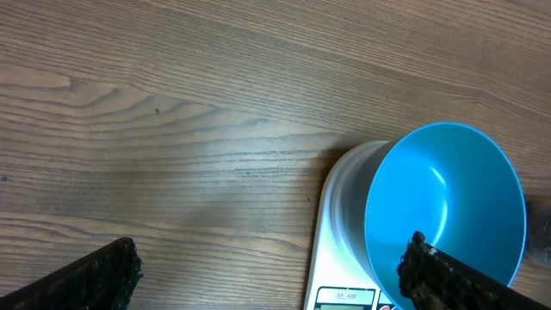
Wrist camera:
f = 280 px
Turning the picture 90 degrees clockwise into portrait, which half would hold the blue bowl at (444, 194), the bottom or top? Answer in JSON. -> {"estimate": "bottom"}
If this photo were mirrored left to right, would the part of the blue bowl at (444, 194) end up on the left half? Answer in JSON. -> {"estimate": "yes"}
